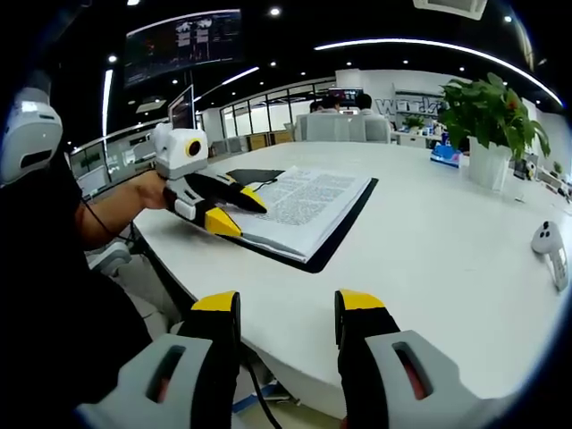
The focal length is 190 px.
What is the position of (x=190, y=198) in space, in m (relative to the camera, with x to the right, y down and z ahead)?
(-0.125, -0.017, 0.220)

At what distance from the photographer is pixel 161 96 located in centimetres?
363.7

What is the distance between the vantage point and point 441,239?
0.17 m

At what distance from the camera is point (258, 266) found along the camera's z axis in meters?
0.19

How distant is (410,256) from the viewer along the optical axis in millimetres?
165

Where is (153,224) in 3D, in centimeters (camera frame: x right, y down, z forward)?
(-27.9, 2.7, 32.0)

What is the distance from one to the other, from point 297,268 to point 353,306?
98 mm

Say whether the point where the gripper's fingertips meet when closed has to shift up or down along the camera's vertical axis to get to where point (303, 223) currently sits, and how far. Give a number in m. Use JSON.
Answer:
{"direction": "up", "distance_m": 0.040}

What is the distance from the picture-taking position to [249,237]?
22.2 centimetres

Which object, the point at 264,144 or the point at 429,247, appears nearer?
the point at 429,247

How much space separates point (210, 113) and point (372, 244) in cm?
665.1

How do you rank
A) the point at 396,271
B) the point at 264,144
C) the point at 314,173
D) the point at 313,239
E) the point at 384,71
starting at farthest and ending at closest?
the point at 264,144 > the point at 384,71 > the point at 314,173 > the point at 313,239 > the point at 396,271

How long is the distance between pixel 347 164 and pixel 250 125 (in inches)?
231.68

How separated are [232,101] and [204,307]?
6.62m

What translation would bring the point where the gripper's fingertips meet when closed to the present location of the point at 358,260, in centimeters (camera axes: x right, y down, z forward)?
(6.1, -0.6, 4.8)

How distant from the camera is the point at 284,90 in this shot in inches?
199.74

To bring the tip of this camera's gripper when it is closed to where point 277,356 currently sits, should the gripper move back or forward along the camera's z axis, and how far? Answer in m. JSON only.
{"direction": "back", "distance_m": 0.029}

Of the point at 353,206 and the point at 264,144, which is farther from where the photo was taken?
the point at 264,144

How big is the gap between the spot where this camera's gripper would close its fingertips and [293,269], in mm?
52

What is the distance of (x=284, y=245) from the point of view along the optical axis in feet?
0.64

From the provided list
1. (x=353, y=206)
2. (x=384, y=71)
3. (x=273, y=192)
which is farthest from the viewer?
(x=384, y=71)

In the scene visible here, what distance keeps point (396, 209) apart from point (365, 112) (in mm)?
2171

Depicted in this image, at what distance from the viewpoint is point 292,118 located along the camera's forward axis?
17.645 ft

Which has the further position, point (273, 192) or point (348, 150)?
point (348, 150)

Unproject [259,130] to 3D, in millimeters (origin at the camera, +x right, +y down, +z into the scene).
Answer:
(-886, -2647, 5641)

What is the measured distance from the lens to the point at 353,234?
21.9cm

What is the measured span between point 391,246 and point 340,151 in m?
0.70
